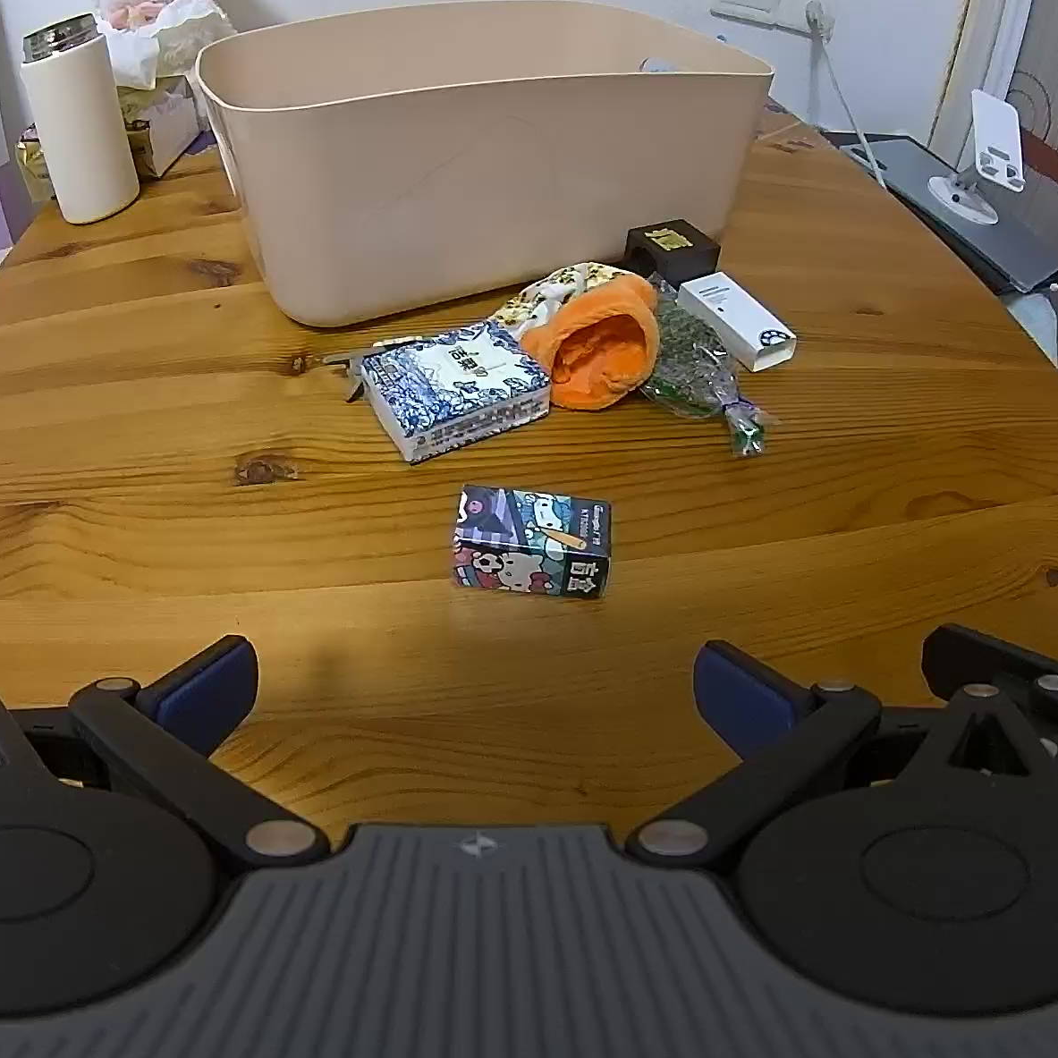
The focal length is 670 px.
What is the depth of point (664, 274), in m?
0.314
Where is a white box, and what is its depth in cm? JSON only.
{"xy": [718, 301], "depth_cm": 31.3}
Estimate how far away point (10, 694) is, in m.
0.188
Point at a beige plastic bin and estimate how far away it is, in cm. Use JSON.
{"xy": [410, 156], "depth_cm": 24.5}
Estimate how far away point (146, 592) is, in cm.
21.9
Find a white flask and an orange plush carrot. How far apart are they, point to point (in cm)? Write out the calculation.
White flask: pixel (67, 75), depth ≈ 31.7 cm
Orange plush carrot: pixel (599, 345), depth ≈ 27.1 cm
Gap across the image ≈ 38.7 cm
Depth gap = 31.7 - 27.1 = 4.6 cm
Distance = sqrt(gap across the image^2 + depth gap^2) = sqrt(38.7^2 + 4.6^2) = 39.0 cm
